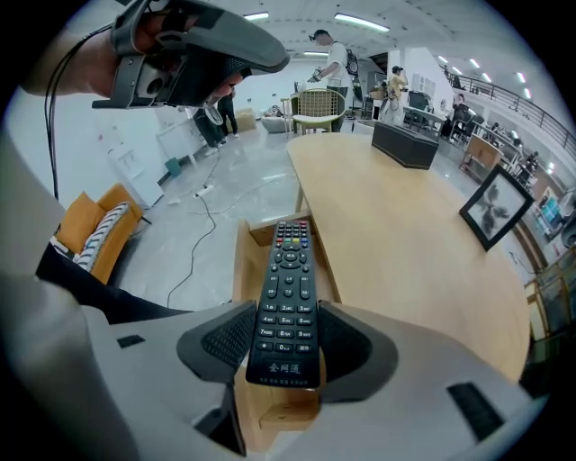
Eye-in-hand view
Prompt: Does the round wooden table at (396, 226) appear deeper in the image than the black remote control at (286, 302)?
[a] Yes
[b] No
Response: a

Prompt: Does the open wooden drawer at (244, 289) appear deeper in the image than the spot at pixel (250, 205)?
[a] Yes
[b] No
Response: b

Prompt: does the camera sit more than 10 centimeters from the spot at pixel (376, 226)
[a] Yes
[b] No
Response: a

